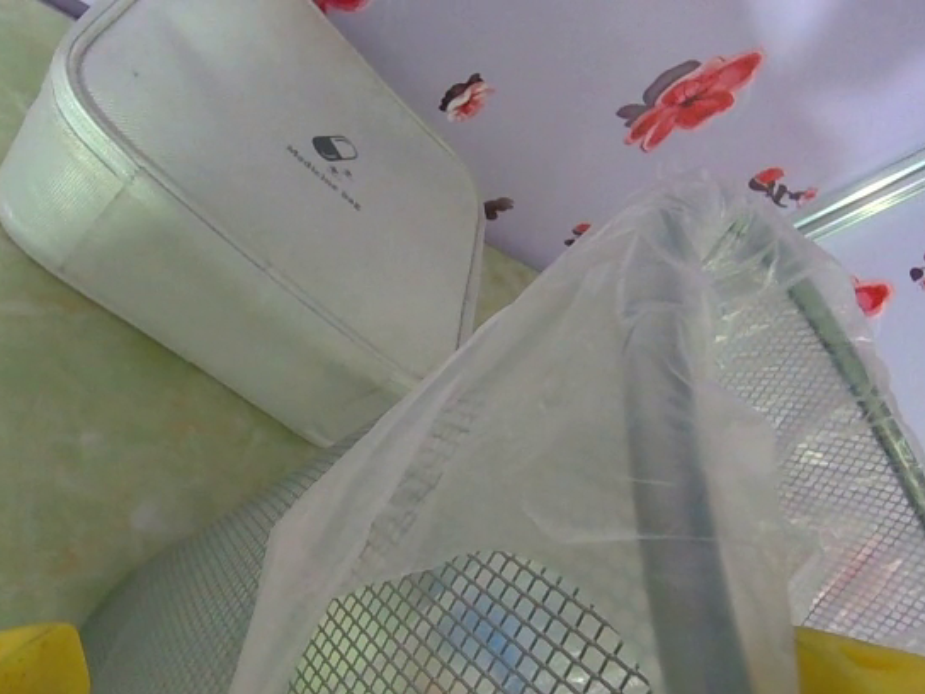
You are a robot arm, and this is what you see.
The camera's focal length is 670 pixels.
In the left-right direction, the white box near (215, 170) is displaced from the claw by 4 inches to the left.
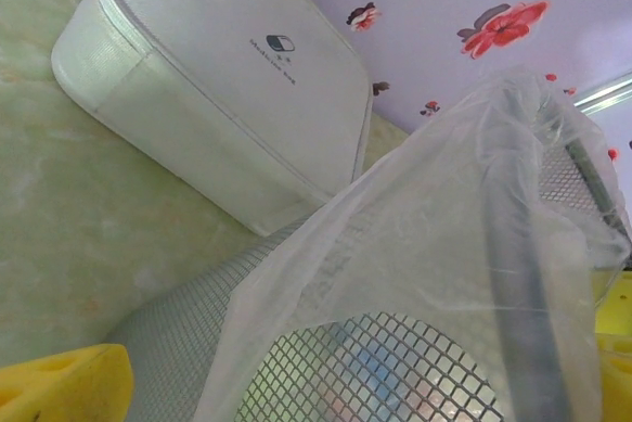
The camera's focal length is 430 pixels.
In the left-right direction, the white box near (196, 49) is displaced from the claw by 4 inches to the left.
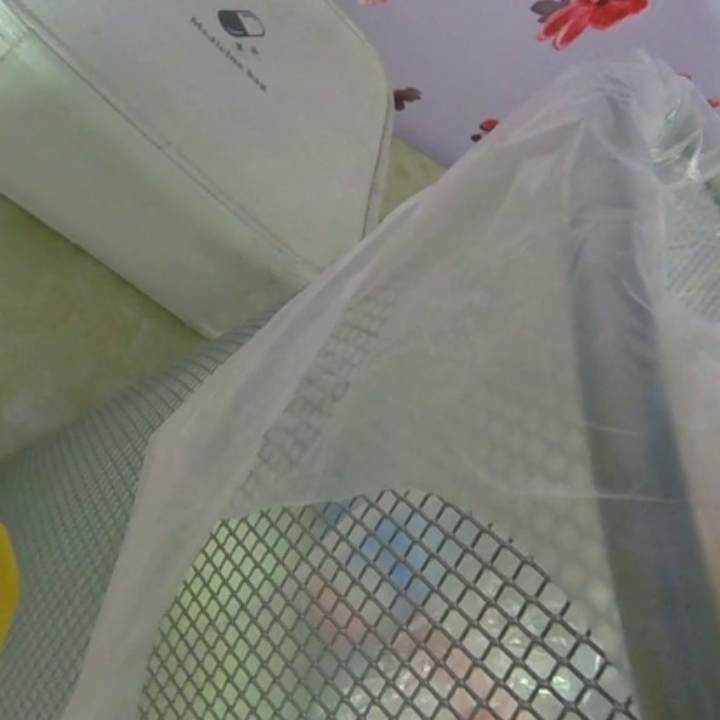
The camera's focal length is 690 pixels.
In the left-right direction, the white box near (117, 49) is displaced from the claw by 4 inches to the left.
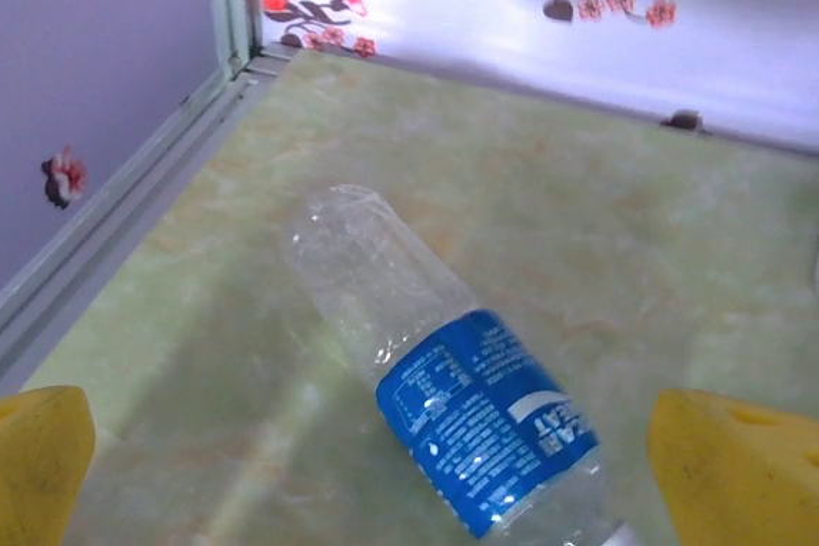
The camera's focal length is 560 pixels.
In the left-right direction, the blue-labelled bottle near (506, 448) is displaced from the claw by 2 inches to the right.
